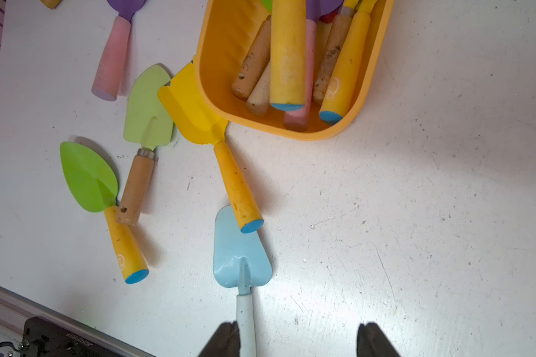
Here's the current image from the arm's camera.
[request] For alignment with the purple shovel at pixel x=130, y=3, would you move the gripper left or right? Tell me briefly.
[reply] Left!
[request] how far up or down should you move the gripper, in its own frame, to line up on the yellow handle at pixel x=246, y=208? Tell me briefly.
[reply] Move the gripper 39 millimetres down.
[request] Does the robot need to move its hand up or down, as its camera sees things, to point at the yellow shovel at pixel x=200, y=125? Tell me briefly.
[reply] Move the hand up.
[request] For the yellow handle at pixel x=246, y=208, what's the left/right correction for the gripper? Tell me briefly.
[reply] 59 millimetres to the left.
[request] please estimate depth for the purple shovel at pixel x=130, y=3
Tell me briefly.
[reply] I'd say 339 millimetres.
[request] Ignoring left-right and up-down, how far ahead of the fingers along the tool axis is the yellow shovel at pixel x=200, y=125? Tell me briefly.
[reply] 252 millimetres or so.
